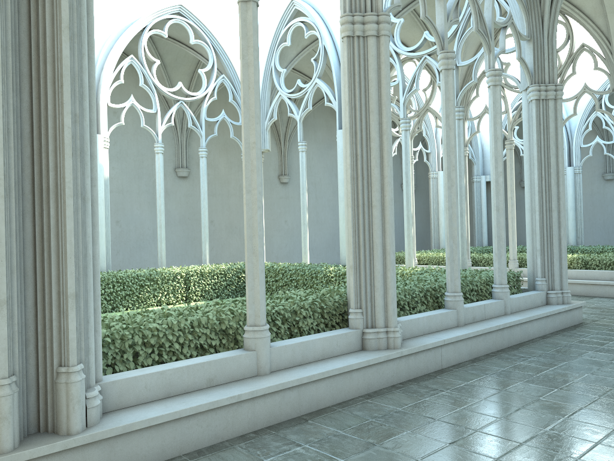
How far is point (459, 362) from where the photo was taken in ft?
21.6

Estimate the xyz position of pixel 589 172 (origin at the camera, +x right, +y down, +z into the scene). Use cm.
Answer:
(1320, -270, 2483)

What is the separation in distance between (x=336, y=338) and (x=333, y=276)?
5.99 metres

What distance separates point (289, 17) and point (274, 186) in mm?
8329

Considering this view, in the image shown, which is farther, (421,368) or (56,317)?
(421,368)

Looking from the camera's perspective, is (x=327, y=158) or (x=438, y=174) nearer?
(x=438, y=174)

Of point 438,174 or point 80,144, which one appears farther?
point 438,174

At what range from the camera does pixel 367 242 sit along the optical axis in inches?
232

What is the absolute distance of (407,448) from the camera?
4028mm

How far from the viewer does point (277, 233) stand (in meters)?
21.4

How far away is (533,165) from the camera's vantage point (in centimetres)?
904

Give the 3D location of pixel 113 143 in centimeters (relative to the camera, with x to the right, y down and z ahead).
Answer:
(-619, -276, 1696)

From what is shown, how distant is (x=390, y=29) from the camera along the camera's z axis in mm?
5920

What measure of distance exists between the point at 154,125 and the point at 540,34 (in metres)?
12.7

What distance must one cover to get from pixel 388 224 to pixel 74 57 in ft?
11.5

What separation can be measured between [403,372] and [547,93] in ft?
19.1

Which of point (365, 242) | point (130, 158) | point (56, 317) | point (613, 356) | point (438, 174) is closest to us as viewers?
point (56, 317)

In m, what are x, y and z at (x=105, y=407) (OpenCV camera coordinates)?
(-1.49, 1.31, 3.93)

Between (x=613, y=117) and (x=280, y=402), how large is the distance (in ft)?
38.4

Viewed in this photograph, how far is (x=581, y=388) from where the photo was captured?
5.42m

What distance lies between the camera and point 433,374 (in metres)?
6.10

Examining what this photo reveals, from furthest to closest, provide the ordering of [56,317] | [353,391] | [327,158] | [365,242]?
[327,158] → [365,242] → [353,391] → [56,317]

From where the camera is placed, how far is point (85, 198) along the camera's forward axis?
3.81 meters
